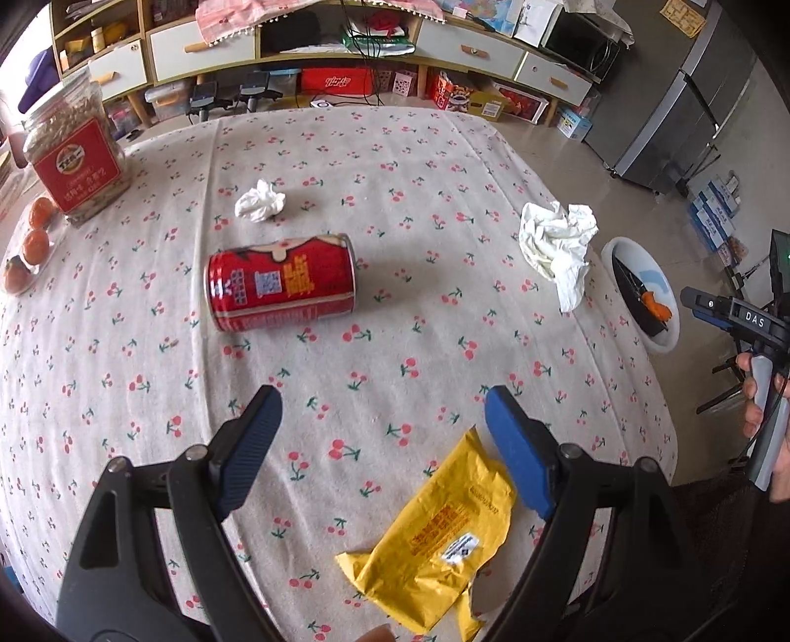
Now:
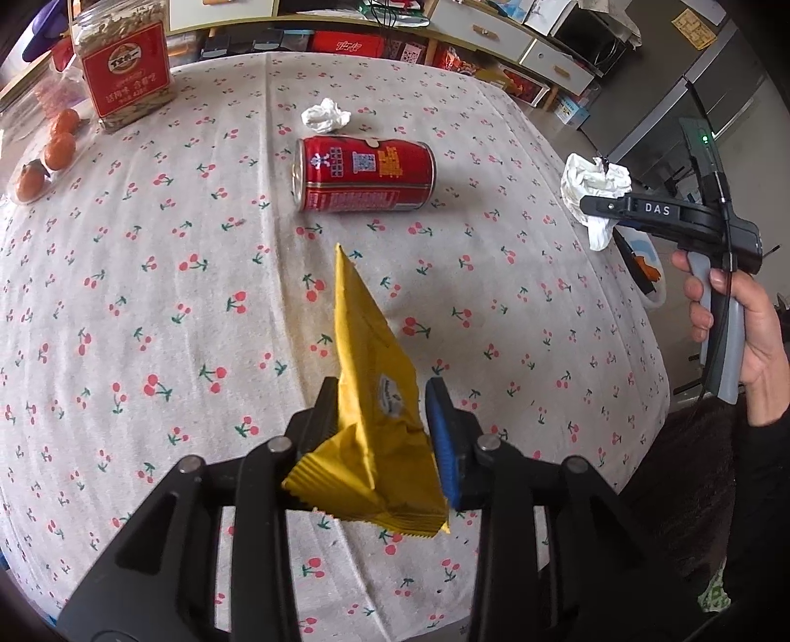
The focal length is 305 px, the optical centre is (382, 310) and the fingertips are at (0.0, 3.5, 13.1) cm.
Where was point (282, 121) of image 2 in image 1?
[221, 212]
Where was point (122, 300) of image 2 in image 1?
[90, 412]
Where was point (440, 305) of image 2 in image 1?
[373, 423]
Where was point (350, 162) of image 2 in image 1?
[253, 285]
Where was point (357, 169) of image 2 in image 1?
[261, 292]
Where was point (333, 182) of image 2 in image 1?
[239, 310]
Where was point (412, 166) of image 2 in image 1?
[325, 276]
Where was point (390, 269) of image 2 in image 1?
[319, 387]
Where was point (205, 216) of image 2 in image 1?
[146, 334]
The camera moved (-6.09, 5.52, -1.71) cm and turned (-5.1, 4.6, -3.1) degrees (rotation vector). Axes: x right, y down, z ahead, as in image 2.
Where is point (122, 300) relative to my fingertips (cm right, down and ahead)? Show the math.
In image 1: (90, 412)
Lens distortion: too large to triangulate
Depth by eye ≈ 13.4 cm
Right of the camera ≈ -15.7 cm
Down from the camera ≈ -0.6 cm
Offset = (right, down, depth) - fingertips = (-15.7, -0.6, 13.4) - (0.0, 3.5, 13.1) = (-15.7, -4.1, 0.3) cm
Is that point where the fingertips would close? no
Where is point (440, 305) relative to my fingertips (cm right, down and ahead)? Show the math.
In image 1: (373, 423)
Lens distortion: small
Corrected for the turn = (373, 423) rotated by (5.1, -4.6, 3.1) degrees = (344, 392)
Disparity in x = 344 - 440 = -96 px
Pixels from centre = 344 - 382 = -38 px
Depth = (focal length × move right - pixels from centre × move ahead) / disparity = (305 × (-6.09) - (-38) × (-1.71)) / (-96) = (-1857.45 - 64.98) / (-96) = -1922.43 / (-96) = 20.0 cm
Right of the camera = (x - centre x) × depth / focal length = (440 - 382) × 20.0 / 305 = 3.8 cm
Down from the camera = (y - centre y) × depth / focal length = (305 - 310) × 20.0 / 305 = -0.3 cm
Offset = (right, down, depth) - fingertips = (3.8, -0.3, 20.0) - (0.0, 3.5, 13.1) = (3.8, -3.8, 6.9) cm
Is that point where the fingertips would close? no
